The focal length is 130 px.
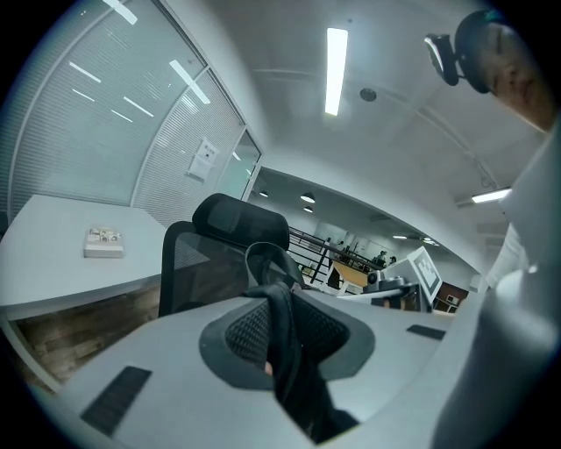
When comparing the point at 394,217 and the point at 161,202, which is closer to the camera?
the point at 161,202

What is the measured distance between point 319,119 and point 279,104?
34.43 inches

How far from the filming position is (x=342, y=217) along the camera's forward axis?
4280mm

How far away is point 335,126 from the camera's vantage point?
2.254 m

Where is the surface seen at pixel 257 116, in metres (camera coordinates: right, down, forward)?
(-0.421, -1.917, 1.917)

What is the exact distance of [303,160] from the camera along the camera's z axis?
258.7 centimetres

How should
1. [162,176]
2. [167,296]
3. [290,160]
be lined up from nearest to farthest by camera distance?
[167,296]
[162,176]
[290,160]

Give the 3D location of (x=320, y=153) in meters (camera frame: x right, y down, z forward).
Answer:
(0.815, -1.485, 2.498)

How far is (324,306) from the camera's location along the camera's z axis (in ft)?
0.253

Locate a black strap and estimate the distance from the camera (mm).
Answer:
(279, 307), 96 mm

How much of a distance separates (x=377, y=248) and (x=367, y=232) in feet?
2.372

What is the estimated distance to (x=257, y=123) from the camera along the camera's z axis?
6.593 ft

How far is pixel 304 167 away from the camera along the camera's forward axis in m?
2.592

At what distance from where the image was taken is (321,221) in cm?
440.3

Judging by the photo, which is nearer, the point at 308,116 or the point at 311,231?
the point at 308,116

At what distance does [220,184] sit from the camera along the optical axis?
1.961 meters

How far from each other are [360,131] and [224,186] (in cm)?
285.0

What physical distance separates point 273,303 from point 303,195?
4.105m
